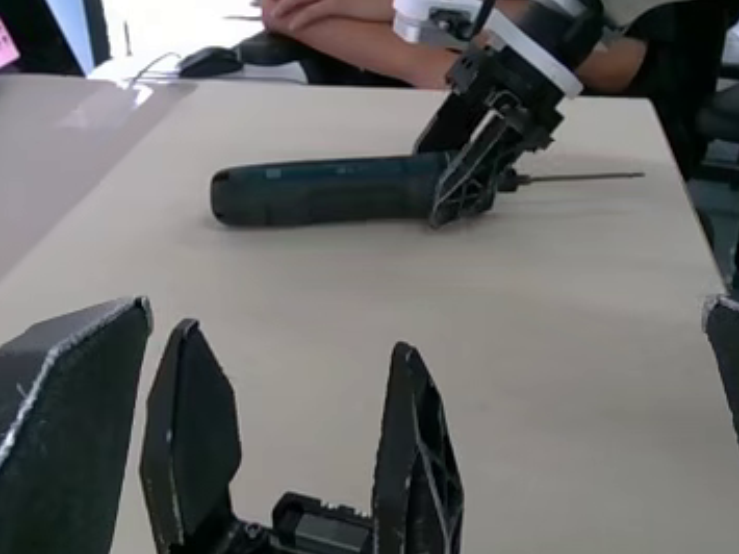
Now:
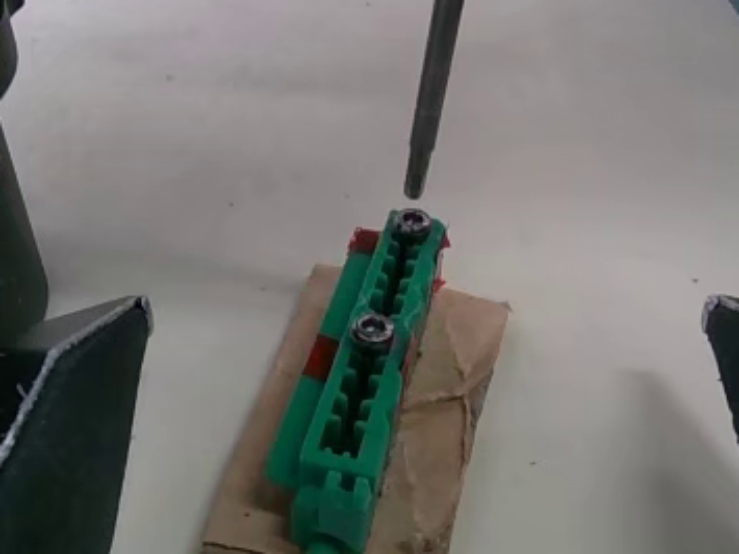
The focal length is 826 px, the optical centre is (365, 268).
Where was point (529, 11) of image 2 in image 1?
[658, 488]
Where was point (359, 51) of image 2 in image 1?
[550, 527]
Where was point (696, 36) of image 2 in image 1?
out of view
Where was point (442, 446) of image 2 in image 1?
out of view
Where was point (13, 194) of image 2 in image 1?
out of view
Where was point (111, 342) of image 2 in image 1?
on the gripper
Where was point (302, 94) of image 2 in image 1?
out of view
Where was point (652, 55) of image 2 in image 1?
out of view
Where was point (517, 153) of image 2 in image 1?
out of view
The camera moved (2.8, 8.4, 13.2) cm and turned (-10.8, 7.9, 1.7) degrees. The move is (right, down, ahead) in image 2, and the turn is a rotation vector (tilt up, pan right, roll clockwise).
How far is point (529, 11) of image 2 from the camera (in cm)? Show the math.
Match in image 1: (658, 488)
Lens distortion: small
With the camera's turn undone = (658, 488) rotated by (10.8, -7.9, -1.7) degrees = (532, 316)
Parallax in y = 316 − 11 = 305 px
Pixels from centre = 316 − 268 = 48 px
Depth = (focal length × move down − pixels from centre × move ahead) / parallax = (826 × 8.4 − 48 × 13.2) / 305 = (6938.4 − 633.6) / 305 = 6304.8 / 305 = 20.7 cm
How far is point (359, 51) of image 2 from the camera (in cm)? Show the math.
Match in image 1: (550, 527)
Lens distortion: small
With the camera's turn undone = (550, 527) rotated by (10.8, -7.9, -1.7) degrees = (433, 356)
Parallax in y = 356 − 51 = 305 px
Pixels from centre = 356 − 268 = 88 px
Depth = (focal length × move down − pixels from centre × move ahead) / parallax = (826 × 8.4 − 88 × 13.2) / 305 = (6938.4 − 1161.6) / 305 = 5776.8 / 305 = 18.9 cm
